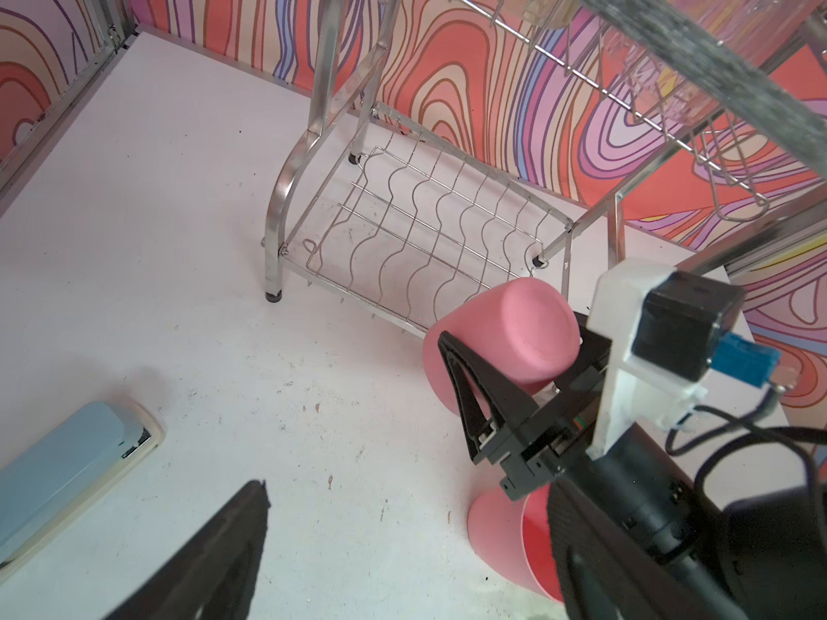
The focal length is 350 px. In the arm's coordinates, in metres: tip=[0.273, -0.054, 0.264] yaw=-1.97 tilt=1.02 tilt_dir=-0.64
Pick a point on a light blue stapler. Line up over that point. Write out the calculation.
Light blue stapler: at (16, 483)
Going straight down, the gripper lands at: (297, 511)
Error right in the picture ~ -0.170 m
Error up in the picture ~ 0.014 m
Picture right, in the arm's axes = (cos(yaw), sin(yaw)) = (cos(-1.97), sin(-1.97)) = (-0.389, -0.921)
Picture up, in the arm's axes = (-sin(yaw), cos(yaw)) = (0.921, -0.389)
Move = error right * picture right + error up * picture up = -0.170 * (-0.389, -0.921) + 0.014 * (0.921, -0.389) = (0.079, 0.151) m
New position = tip + move = (0.273, -0.054) + (0.079, 0.151) = (0.352, 0.097) m
Distance to move = sqrt(0.079**2 + 0.151**2) = 0.170 m
Lined up before moving (within 0.02 m)? 0.170 >= 0.02, so no
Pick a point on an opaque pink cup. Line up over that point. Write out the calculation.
Opaque pink cup: at (504, 332)
Going straight down, the gripper lands at: (297, 511)
Error right in the picture ~ 0.085 m
Error up in the picture ~ 0.086 m
Picture right, in the arm's axes = (cos(yaw), sin(yaw)) = (cos(-1.97), sin(-1.97)) = (-0.389, -0.921)
Picture up, in the arm's axes = (-sin(yaw), cos(yaw)) = (0.921, -0.389)
Move = error right * picture right + error up * picture up = 0.085 * (-0.389, -0.921) + 0.086 * (0.921, -0.389) = (0.046, -0.112) m
New position = tip + move = (0.273, -0.054) + (0.046, -0.112) = (0.319, -0.166) m
Distance to move = sqrt(0.046**2 + (-0.112)**2) = 0.121 m
Lined up before moving (within 0.02 m)? 0.121 >= 0.02, so no
